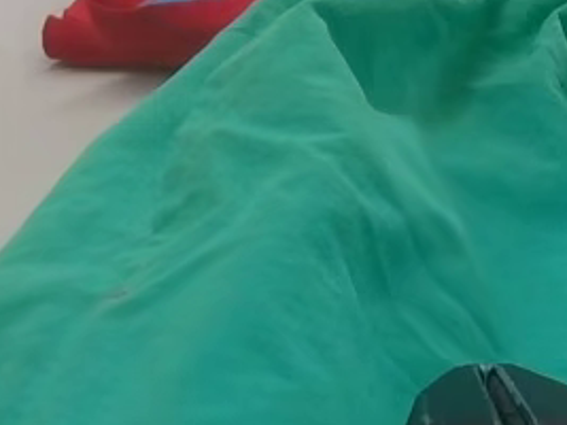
Estimate the distance from the camera to pixel (181, 20). In meters, please. Answer in JSON.
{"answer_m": 0.308}
Estimate how far from the lens pixel (302, 224) is. In meters, please. Answer in JSON.
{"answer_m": 0.123}
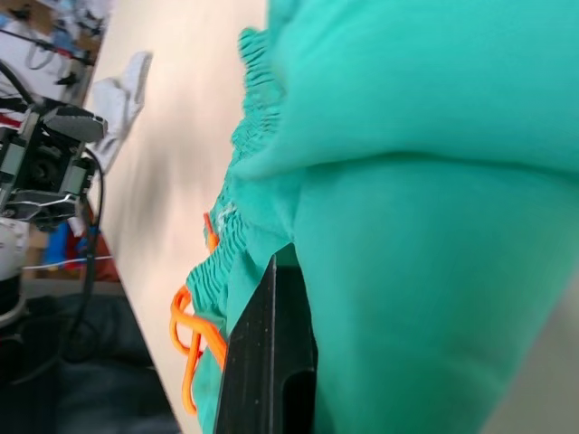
Estimate the distance from the camera to pixel (282, 268). In meters, please. Answer in JSON.
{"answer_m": 0.074}
Estimate how far from the lens pixel (117, 234) is. In meters, please. Answer in JSON.
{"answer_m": 0.427}
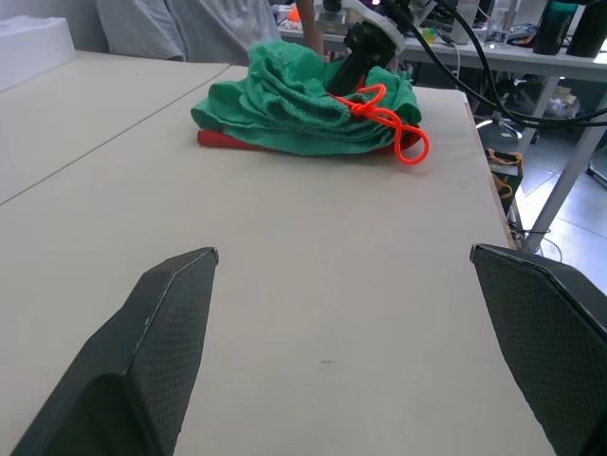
Estimate the distance from the camera to pixel (278, 36). In meters, please. Answer in JSON.
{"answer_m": 0.851}
Estimate how far from the lens pixel (358, 31) is. In meters, please. Answer in JSON.
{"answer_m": 0.409}
